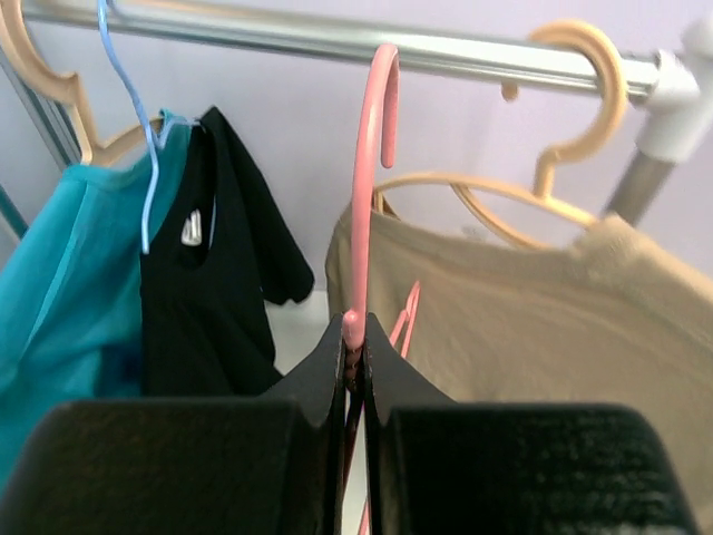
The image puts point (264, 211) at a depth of 22.6 inches.
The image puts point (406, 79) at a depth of 19.3 inches.
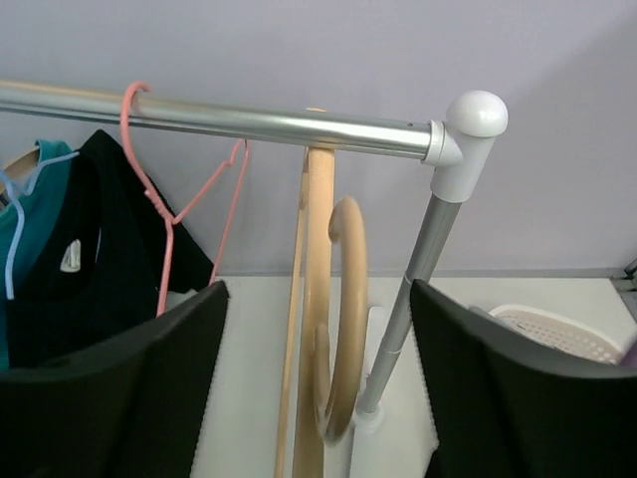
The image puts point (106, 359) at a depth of 2.9 inches.
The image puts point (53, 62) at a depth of 17.1 inches.
